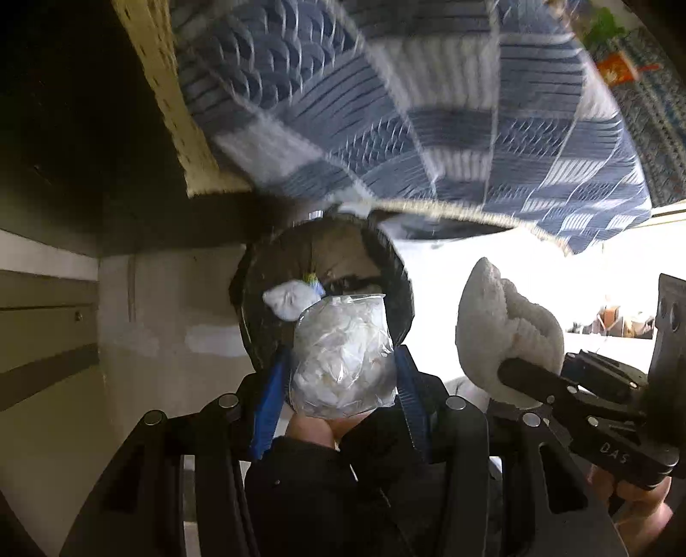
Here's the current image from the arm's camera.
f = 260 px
[request] Any idea how far pixel 373,267 is from pixel 285,165 (meters)? No need to be exact. Number only.
[reply] 0.25
[request] what is distance of pixel 500,114 to the camera
In meters, please. No need to be exact. Number only.
[reply] 0.14
[request] is pixel 490,275 closer than 0.3 meters to the camera
[reply] Yes.
[request] What depth does the camera see pixel 132,300 at (meters)? No need to be exact. Number only.
[reply] 0.66
[request] What's the camera's distance to pixel 186,427 (meters)? No need to be exact. Number only.
[reply] 0.06
[request] the camera and pixel 373,267 less than 0.6 meters apart?
[reply] Yes.
[request] Judging from the image, how far is pixel 481,179 from pixel 500,114 (meters)? No need to be exact. Number only.
[reply] 0.14
